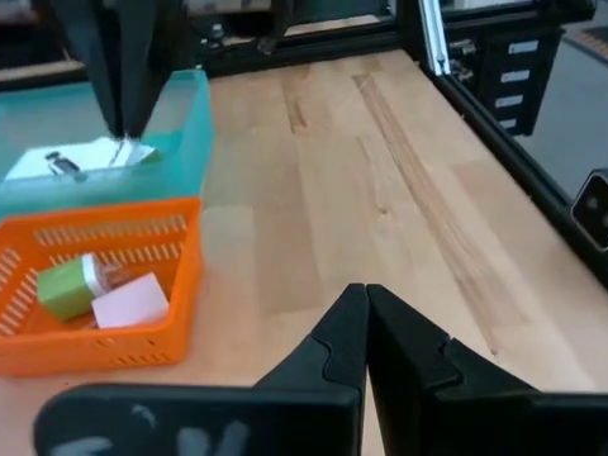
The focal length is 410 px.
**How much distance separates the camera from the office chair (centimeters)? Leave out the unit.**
no office chair visible

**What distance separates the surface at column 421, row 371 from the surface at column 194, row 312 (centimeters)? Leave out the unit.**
24.7

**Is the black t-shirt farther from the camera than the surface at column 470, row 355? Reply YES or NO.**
black t-shirt not found

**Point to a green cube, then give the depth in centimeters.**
column 66, row 290, 28.1 cm

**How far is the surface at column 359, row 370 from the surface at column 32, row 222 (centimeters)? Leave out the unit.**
32.2

